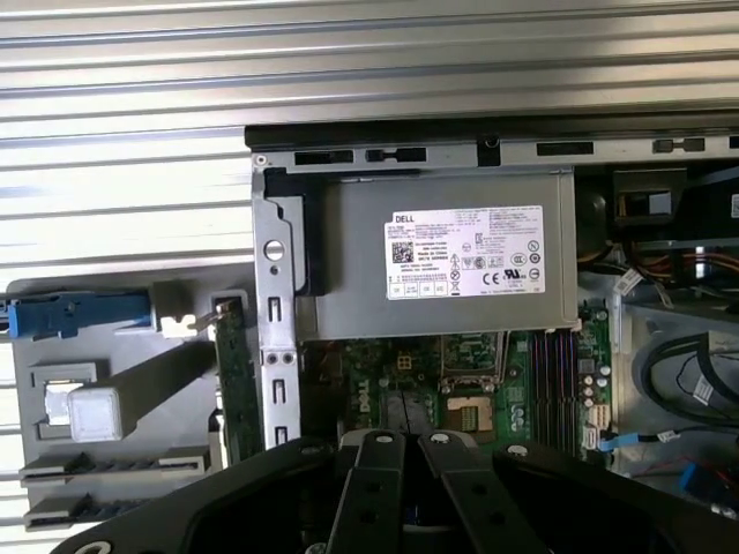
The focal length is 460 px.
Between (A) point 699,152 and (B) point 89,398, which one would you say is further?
(B) point 89,398

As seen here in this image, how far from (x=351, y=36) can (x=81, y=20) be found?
0.220m

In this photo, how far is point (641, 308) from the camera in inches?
13.82

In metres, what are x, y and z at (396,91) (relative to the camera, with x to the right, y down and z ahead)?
(0.021, -0.155, 0.370)

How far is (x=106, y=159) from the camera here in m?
0.373

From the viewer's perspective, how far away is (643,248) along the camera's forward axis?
333mm

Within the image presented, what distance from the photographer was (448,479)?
9.4 cm

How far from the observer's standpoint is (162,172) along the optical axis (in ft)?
1.225

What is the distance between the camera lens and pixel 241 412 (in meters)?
0.329

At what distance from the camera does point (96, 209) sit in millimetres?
374

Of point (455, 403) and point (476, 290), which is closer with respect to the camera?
point (476, 290)

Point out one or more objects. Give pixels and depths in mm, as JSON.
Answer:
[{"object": "ram", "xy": [233, 381], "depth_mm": 317}]

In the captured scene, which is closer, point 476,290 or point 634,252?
point 476,290

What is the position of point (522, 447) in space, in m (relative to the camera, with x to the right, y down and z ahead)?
(0.038, 0.041, 0.114)

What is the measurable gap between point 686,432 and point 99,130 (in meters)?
0.552

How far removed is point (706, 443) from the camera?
1.254 ft

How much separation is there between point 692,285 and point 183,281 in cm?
40.5
